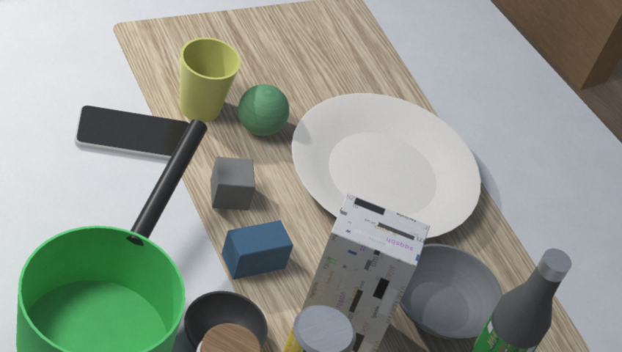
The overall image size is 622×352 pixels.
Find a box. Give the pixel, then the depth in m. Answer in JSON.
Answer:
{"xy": [367, 267], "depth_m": 1.255}

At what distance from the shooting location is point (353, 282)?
1278 mm

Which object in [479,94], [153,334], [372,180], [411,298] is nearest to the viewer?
[153,334]

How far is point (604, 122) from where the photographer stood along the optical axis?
3069mm

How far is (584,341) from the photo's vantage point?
1.450 metres

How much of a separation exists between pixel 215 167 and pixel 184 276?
14.9 cm

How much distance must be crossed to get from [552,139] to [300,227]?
431 millimetres

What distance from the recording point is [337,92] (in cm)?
164.6

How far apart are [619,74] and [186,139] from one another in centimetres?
211.4

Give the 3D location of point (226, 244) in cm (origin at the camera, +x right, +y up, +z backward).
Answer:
(-9.9, -8.0, -138.9)

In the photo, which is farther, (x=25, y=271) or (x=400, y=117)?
(x=400, y=117)

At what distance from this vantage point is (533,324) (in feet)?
4.095

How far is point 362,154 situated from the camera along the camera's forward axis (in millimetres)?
1571

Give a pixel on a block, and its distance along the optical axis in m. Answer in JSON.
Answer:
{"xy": [257, 249], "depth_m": 1.366}

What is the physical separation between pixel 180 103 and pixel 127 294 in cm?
31.1

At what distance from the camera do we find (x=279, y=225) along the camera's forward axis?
1398 mm

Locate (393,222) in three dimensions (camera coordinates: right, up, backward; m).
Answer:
(0.087, -0.049, -1.265)

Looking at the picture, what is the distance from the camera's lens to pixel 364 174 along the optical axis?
1547mm

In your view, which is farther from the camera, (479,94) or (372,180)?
(479,94)
